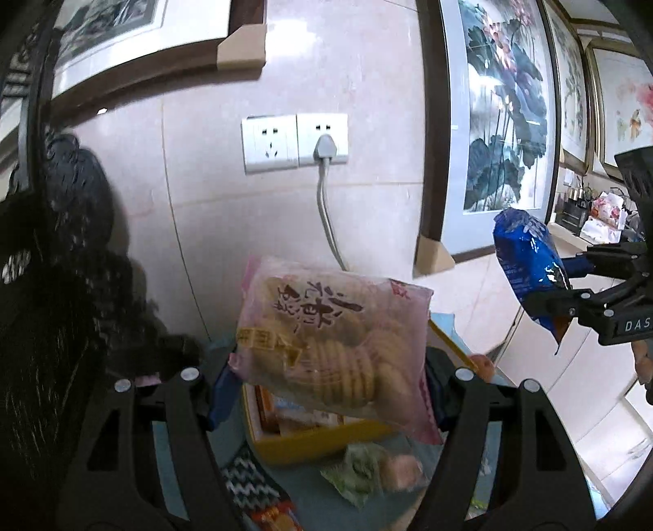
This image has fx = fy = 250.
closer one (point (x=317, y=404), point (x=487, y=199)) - Point (x=317, y=404)
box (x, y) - (x=310, y=443)
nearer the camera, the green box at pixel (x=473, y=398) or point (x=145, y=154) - No green box in view
